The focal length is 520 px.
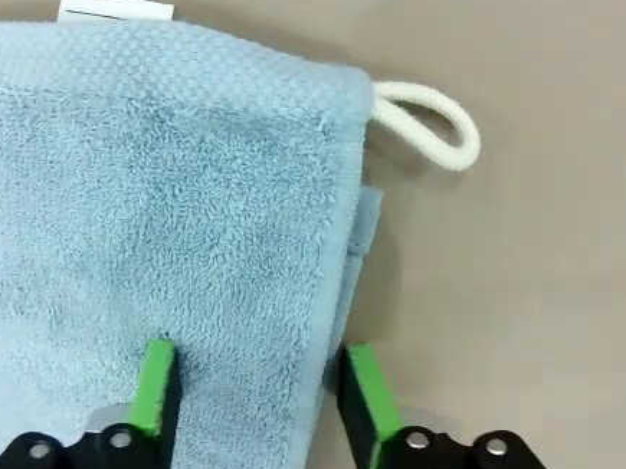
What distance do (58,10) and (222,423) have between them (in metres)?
0.125

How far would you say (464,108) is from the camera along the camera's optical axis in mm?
125

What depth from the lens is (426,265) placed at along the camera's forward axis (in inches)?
5.54

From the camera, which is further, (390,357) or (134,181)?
(390,357)

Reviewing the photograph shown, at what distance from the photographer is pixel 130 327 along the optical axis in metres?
0.143

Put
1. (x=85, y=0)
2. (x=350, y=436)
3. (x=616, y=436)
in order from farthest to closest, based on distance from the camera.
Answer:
(x=616, y=436) > (x=350, y=436) > (x=85, y=0)

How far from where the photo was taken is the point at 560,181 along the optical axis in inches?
5.22

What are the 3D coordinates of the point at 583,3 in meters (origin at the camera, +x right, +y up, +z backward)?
(0.072, 0.059, -0.114)

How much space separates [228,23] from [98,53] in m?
0.032

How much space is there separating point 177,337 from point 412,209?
74mm

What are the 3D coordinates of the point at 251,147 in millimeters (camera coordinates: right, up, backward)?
(-15, 21, -123)

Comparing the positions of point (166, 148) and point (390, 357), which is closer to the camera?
point (166, 148)

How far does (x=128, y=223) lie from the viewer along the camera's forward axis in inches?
5.19

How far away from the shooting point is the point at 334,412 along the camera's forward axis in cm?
16.1

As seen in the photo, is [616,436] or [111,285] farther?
[616,436]

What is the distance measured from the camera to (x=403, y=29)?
4.62 inches

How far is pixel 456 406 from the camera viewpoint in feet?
0.526

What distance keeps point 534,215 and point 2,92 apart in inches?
5.81

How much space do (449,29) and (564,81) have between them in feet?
0.114

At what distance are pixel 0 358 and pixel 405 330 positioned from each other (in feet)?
0.428

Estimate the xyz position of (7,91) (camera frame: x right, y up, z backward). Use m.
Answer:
(-0.079, 0.037, -0.116)

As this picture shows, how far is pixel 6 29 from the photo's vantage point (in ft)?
0.363

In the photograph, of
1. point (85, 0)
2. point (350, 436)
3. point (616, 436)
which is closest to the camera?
point (85, 0)
